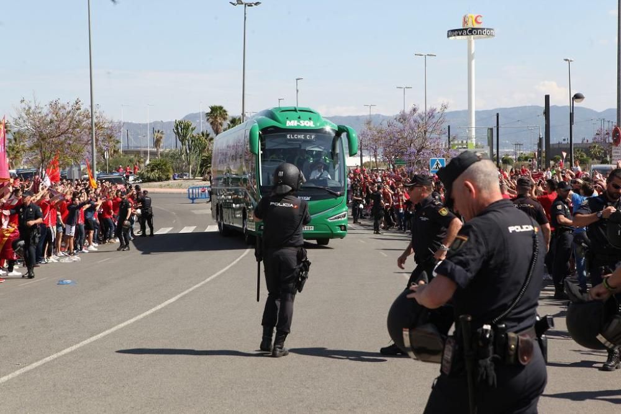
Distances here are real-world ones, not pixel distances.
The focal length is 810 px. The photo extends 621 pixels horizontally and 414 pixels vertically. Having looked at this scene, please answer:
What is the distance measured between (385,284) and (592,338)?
9842mm

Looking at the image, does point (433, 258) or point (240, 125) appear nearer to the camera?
point (433, 258)

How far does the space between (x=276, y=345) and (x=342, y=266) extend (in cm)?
981

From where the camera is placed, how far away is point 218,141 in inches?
1249

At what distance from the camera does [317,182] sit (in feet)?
73.8

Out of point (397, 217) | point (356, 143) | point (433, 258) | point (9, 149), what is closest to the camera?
point (433, 258)

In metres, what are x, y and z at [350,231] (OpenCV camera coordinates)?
(1.63, 0.98, 32.84)

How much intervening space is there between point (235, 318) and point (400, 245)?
14525mm

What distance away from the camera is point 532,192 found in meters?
13.1

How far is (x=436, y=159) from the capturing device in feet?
128

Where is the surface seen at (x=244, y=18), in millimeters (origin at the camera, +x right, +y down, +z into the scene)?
(-4299, -12387, 53000)

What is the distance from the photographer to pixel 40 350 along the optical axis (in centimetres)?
888

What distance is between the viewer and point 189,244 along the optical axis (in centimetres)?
2650

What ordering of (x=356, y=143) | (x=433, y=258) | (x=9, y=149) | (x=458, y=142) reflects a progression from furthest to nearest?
(x=458, y=142) → (x=9, y=149) → (x=356, y=143) → (x=433, y=258)

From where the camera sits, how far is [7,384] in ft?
23.9

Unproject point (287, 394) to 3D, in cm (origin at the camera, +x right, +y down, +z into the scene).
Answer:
(-19, 160, 688)

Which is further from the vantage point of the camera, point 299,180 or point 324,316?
point 324,316

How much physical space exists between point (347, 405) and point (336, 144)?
1674 centimetres

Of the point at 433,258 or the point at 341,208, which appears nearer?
the point at 433,258

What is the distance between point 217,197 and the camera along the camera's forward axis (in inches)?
1240

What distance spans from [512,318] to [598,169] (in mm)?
30063

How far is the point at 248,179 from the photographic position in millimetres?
23375

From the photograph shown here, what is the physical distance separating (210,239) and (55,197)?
8.39 meters
